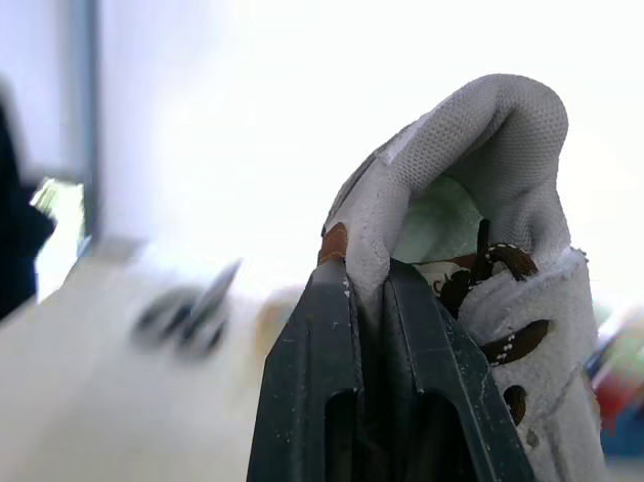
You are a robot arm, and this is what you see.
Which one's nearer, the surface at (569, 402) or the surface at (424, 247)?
The surface at (569, 402)
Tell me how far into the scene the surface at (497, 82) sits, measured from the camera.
About 8.2 cm
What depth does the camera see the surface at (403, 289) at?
About 7.6 cm
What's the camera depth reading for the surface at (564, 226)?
About 8.8 cm
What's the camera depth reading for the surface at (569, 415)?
About 7.9 cm
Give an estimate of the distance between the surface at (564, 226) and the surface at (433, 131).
About 3.7 cm
